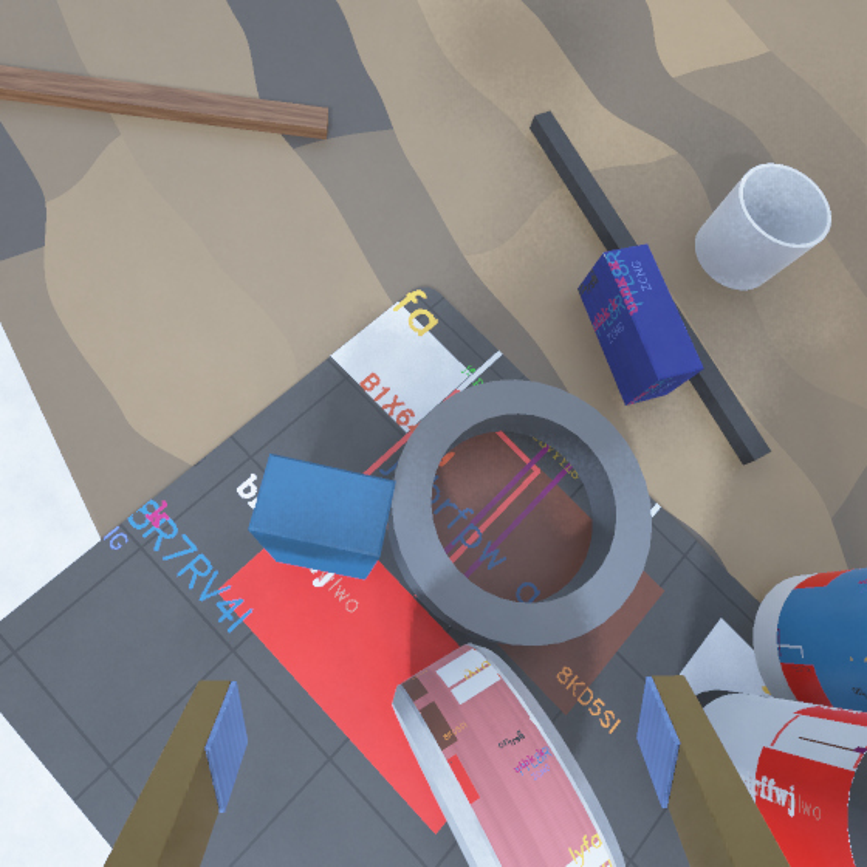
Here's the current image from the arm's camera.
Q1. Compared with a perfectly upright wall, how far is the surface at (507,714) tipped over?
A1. 55 deg.

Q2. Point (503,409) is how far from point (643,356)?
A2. 69 mm.

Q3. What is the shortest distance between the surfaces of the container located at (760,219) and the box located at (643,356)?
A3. 50 mm.

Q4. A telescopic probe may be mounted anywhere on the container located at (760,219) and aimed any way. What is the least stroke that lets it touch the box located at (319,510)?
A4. 220 mm.

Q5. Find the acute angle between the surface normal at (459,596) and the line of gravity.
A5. 0 deg.

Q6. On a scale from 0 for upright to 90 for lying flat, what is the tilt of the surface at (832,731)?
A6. 0 deg.

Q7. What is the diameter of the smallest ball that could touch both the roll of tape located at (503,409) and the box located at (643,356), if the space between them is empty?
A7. 28 mm.

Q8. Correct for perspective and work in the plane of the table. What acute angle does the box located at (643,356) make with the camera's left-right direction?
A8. 73 deg.

